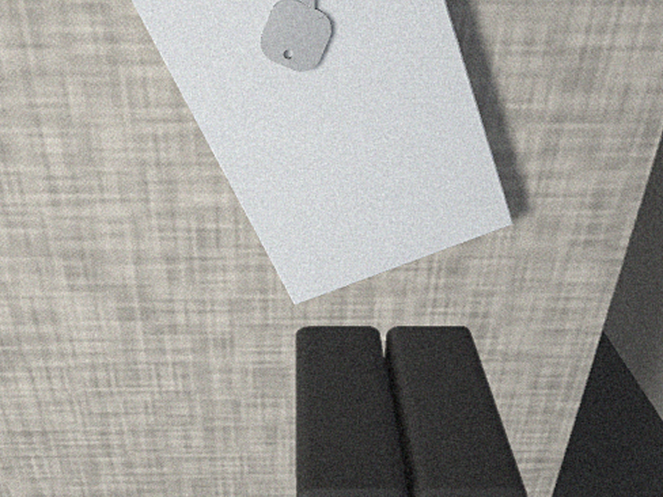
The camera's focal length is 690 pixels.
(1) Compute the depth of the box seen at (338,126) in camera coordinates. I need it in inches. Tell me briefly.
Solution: The z-distance from the camera to the box seen at (338,126) is 11.9 inches.
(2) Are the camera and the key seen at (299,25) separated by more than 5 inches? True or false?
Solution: True
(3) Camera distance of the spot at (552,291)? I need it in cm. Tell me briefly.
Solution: From where the picture was taken, the spot at (552,291) is about 38.2 centimetres away.
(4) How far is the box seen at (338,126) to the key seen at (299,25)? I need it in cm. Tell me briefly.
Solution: Between the box seen at (338,126) and the key seen at (299,25), the distance is 4.7 centimetres.
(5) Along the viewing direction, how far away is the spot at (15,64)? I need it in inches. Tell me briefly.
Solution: From where the picture was taken, the spot at (15,64) is about 11.8 inches away.
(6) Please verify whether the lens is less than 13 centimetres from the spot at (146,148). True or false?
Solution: False
